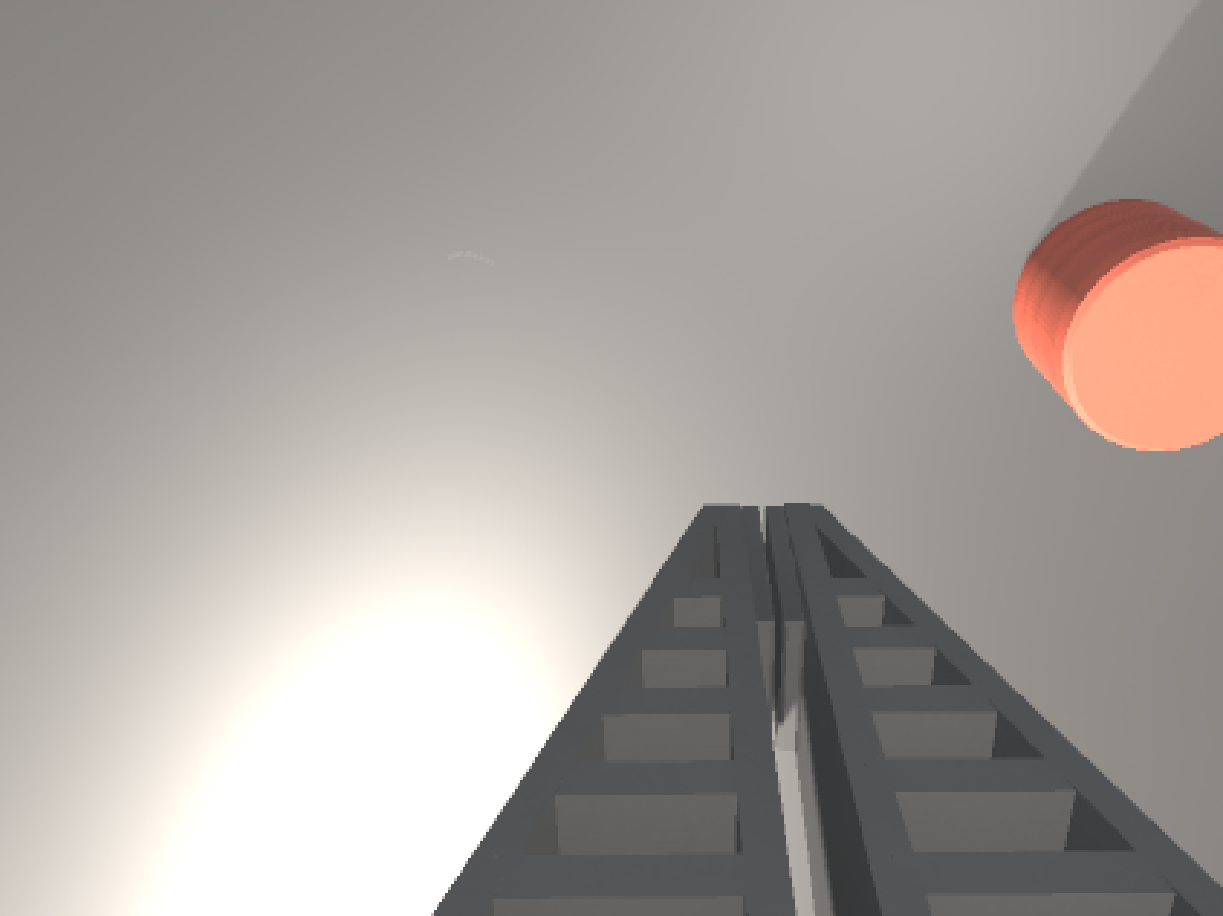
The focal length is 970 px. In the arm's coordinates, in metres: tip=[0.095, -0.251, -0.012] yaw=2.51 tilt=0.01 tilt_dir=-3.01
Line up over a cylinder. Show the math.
Cylinder: pixel (1152, 325)
Where the gripper would land: (735, 395)
Gap right in the picture ≈ 0.060 m
Gap up in the picture ≈ 0.023 m
Picture right, in the arm's axes = (cos(yaw), sin(yaw)) = (cos(2.51), sin(2.51)) = (-0.807, 0.590)
Picture up, in the arm's axes = (-sin(yaw), cos(yaw)) = (-0.590, -0.807)
Move = gap right × picture right + gap up × picture up = 0.060 × (-0.807, 0.590) + 0.023 × (-0.590, -0.807) = (-0.062, 0.017) m
Goal = tip + move = (0.095, -0.251) + (-0.062, 0.017) = (0.033, -0.234) m
Length of the move = √((-0.062)² + 0.017²) = 0.064 m
Lined up before the move (within 0.02 m)? 0.064 ≥ 0.02, so no
